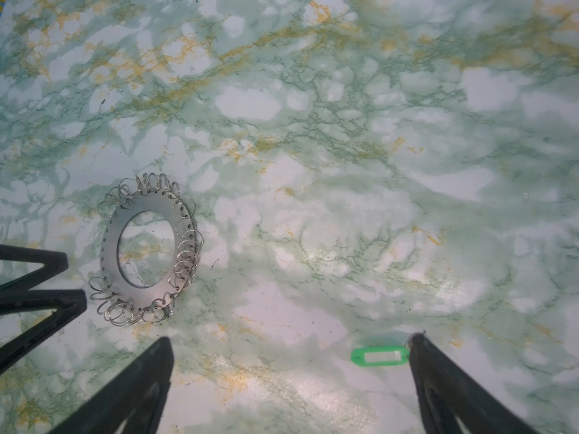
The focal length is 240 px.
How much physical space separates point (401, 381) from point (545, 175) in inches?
8.01

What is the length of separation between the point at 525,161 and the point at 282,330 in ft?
0.847

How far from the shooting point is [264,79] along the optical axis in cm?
28.0

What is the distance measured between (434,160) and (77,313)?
0.312m

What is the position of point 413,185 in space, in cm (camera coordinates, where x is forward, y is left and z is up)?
(23.0, -11.6, 2.8)

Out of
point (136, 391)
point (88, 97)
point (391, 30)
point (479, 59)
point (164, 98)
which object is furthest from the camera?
point (88, 97)

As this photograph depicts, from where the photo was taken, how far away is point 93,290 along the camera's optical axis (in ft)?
0.955

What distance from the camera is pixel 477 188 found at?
21.8cm

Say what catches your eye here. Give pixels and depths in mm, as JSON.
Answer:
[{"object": "green key tag", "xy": [379, 356], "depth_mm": 209}]

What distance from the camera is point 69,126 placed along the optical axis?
1.115ft

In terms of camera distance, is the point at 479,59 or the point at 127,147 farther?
the point at 127,147

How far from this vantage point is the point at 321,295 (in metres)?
0.233

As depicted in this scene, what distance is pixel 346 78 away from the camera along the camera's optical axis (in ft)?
0.849

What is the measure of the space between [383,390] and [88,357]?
1.050 feet

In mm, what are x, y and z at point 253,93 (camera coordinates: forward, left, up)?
(281, 42, 135)

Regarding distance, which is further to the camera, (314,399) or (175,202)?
(175,202)

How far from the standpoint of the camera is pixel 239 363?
24.1cm

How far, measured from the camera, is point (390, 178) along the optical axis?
0.771ft
